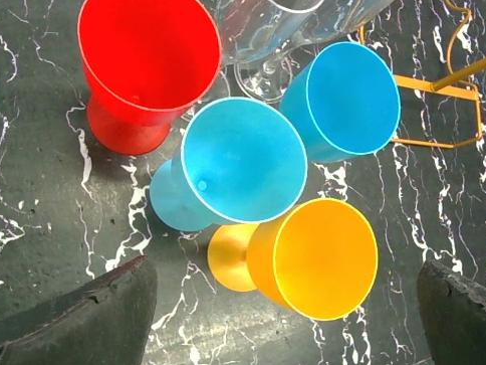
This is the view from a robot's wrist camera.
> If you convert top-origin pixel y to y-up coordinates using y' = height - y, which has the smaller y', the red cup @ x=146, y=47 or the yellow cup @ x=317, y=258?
the yellow cup
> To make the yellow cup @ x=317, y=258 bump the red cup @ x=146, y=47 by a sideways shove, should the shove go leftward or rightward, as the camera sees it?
leftward
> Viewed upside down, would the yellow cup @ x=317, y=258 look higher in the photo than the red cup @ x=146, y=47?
yes
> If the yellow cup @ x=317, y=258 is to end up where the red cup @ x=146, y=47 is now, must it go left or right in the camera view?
left
